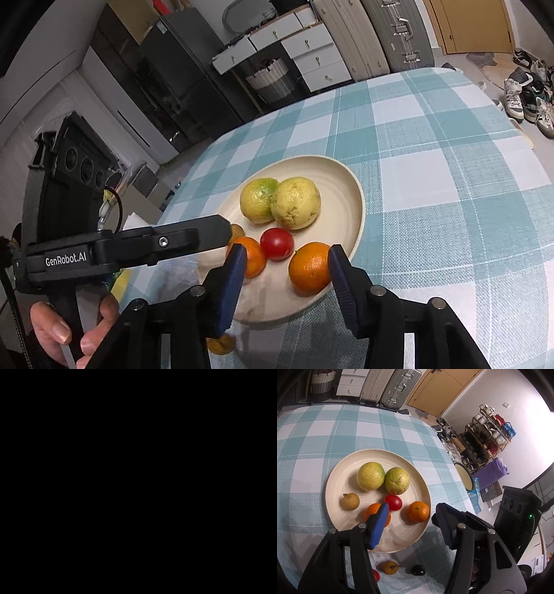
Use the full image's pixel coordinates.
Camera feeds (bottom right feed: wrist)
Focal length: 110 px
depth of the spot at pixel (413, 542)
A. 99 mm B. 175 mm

B. 175 mm

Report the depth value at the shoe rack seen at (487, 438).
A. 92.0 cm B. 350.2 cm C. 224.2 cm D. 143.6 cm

D. 143.6 cm

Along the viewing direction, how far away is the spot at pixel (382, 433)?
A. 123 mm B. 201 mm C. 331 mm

C. 331 mm

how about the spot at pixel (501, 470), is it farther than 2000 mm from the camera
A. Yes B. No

B. No

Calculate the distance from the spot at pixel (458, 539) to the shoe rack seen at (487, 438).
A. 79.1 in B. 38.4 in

A. 79.1 in

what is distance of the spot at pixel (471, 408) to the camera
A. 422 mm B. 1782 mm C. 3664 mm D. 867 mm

B. 1782 mm

